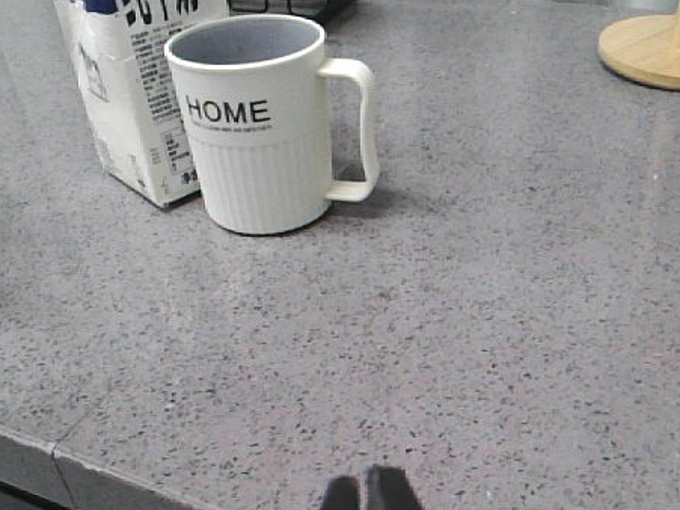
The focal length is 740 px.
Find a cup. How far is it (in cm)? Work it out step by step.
Location: (261, 127)
Endpoints: (255, 14), (310, 221)
Size in the image = sqrt((310 - 255)**2 + (221 - 14)**2) = 214 px
True size ~ 11.6 cm
Distance from the camera = focal length * true size / size in the image = 740 * 11.6 / 214 = 40.1 cm
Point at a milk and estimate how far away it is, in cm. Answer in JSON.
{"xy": [125, 89], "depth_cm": 39.3}
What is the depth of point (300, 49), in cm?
40.4
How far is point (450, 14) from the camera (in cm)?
70.2
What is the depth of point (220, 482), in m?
0.284
